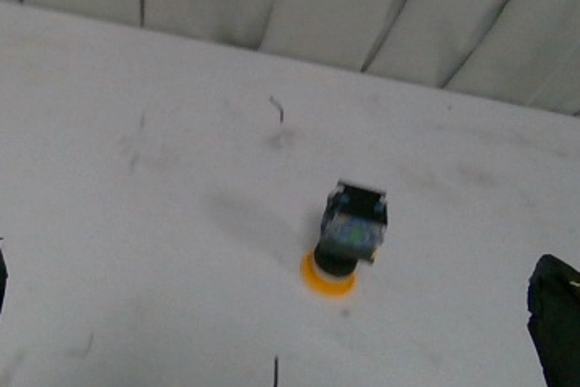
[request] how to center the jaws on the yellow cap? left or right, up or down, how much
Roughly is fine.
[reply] right: 7 centimeters, down: 25 centimeters
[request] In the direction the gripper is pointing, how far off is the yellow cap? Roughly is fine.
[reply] 25 centimeters
